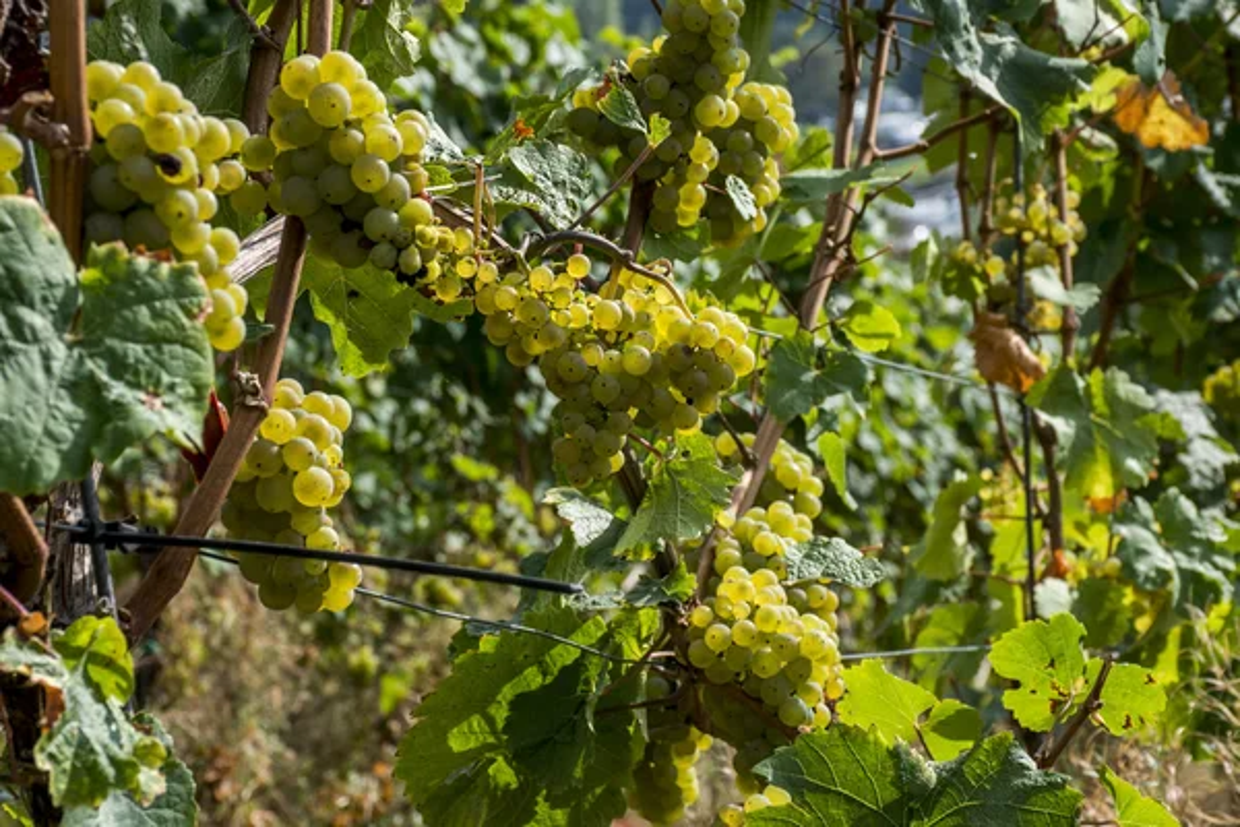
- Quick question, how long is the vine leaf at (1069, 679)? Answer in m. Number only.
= 0.087
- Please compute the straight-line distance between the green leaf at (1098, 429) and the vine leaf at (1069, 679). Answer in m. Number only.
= 0.563
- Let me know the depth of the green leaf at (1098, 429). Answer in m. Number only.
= 1.597
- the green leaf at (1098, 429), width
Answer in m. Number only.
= 0.101
